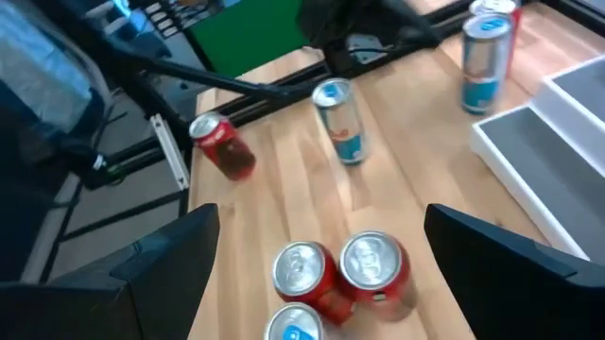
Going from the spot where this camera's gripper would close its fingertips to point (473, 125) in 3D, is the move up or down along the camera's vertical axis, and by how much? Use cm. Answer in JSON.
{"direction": "up", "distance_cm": 7.6}

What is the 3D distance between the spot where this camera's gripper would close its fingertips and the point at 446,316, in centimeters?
29.9

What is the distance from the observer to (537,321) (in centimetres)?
6.4

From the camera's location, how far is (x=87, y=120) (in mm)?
2705

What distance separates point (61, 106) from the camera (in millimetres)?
2491

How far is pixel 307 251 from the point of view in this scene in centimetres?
29.9

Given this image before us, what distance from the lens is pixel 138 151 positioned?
0.718m

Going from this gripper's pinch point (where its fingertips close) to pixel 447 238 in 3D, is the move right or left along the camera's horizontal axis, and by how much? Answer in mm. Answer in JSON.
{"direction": "right", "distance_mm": 34}

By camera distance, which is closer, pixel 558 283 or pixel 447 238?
pixel 558 283

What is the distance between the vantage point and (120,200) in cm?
210.8

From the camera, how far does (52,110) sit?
7.896ft

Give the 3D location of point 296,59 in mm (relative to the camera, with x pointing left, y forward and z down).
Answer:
(12, 726, -258)

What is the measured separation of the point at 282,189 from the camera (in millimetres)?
512

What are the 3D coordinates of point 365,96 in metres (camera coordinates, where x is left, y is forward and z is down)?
(-0.118, 0.567, -0.132)

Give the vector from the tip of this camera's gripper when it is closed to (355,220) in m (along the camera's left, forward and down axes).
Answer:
(-0.066, 0.323, 0.055)

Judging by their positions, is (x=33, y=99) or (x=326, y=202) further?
(x=33, y=99)

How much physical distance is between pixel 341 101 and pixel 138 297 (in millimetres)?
353

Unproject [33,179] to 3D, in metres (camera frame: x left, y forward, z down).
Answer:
(2.034, 2.315, 0.088)

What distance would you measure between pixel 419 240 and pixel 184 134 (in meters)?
0.490

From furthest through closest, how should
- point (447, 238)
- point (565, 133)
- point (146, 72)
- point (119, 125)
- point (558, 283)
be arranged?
point (119, 125) → point (146, 72) → point (565, 133) → point (447, 238) → point (558, 283)

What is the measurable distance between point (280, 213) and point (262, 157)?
0.134m

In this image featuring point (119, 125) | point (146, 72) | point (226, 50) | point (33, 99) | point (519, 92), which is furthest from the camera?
point (119, 125)

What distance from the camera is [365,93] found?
22.53 inches

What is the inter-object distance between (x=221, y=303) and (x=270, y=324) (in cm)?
20.4

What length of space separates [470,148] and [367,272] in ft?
0.890

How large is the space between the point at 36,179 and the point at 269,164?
2654 millimetres
